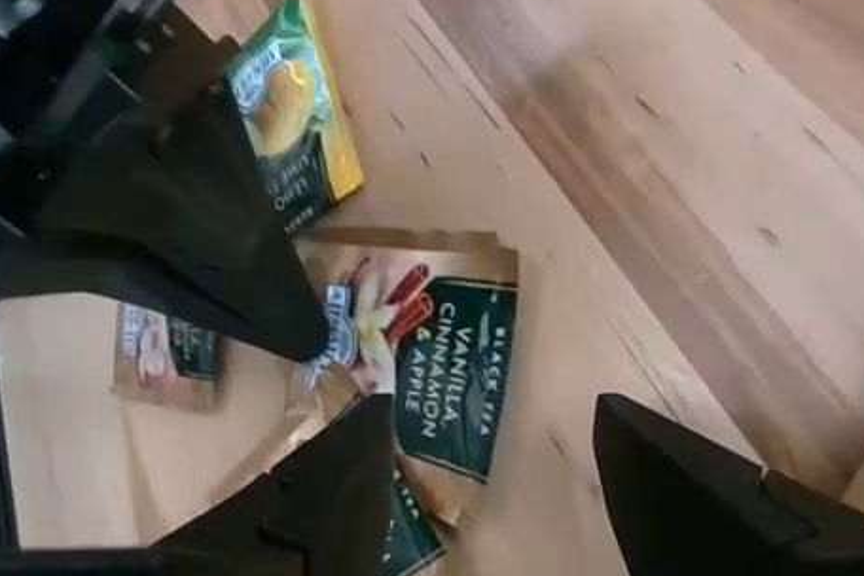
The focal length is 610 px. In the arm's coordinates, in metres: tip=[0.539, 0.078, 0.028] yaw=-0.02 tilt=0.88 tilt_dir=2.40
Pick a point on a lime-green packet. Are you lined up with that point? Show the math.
Lime-green packet: pixel (281, 80)
Spot straight below the gripper: (571, 416)
Offset right in the image ≈ -0.094 m
Offset up in the image ≈ 0.105 m
Image right, in the arm's axes = (cos(yaw), sin(yaw)) = (cos(-0.02), sin(-0.02)) = (1.000, -0.020)
Image up, in the arm's axes = (-sin(yaw), cos(yaw)) = (0.020, 1.000)
Move = offset right · image right + offset up · image up = -0.094 · (1.000, -0.020) + 0.105 · (0.020, 1.000) = (-0.092, 0.107) m
Target = tip + move = (0.539, 0.078) + (-0.092, 0.107) = (0.447, 0.185) m
Distance to move = √((-0.092)² + 0.107²) = 0.141 m
Lined up (within 0.02 m)? 0.141 ≥ 0.02, so no
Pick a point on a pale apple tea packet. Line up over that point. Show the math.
Pale apple tea packet: pixel (167, 351)
Spot straight below the gripper: (571, 416)
Offset right in the image ≈ -0.160 m
Offset up in the image ≈ 0.024 m
Image right, in the arm's axes = (cos(yaw), sin(yaw)) = (cos(-0.02), sin(-0.02)) = (1.000, -0.020)
Image up, in the arm's axes = (-sin(yaw), cos(yaw)) = (0.020, 1.000)
Move = offset right · image right + offset up · image up = -0.160 · (1.000, -0.020) + 0.024 · (0.020, 1.000) = (-0.160, 0.027) m
Target = tip + move = (0.539, 0.078) + (-0.160, 0.027) = (0.379, 0.105) m
Distance to move = √((-0.160)² + 0.027²) = 0.162 m
Already lined up (within 0.02 m)? 0.162 ≥ 0.02, so no
